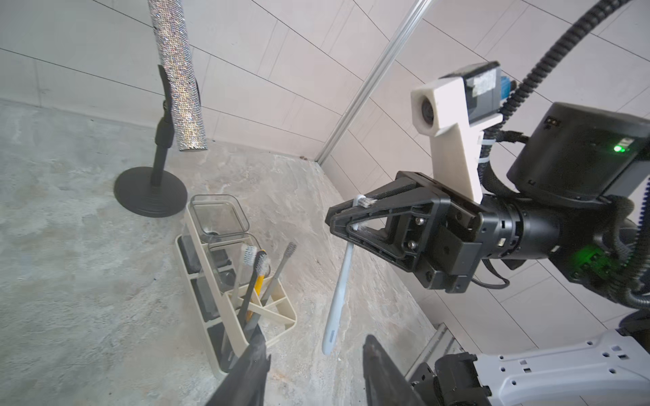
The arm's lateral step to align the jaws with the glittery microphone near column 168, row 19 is 180 mm to the left.
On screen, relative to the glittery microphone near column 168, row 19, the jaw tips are lower.
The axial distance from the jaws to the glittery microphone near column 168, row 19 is 286 mm.
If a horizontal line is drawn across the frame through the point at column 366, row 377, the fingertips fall above it.
